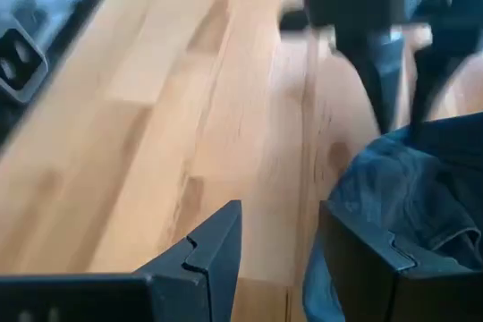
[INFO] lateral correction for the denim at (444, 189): Right
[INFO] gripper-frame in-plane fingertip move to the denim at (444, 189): Right by 125 millimetres, then down by 35 millimetres
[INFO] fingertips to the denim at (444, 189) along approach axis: 93 millimetres
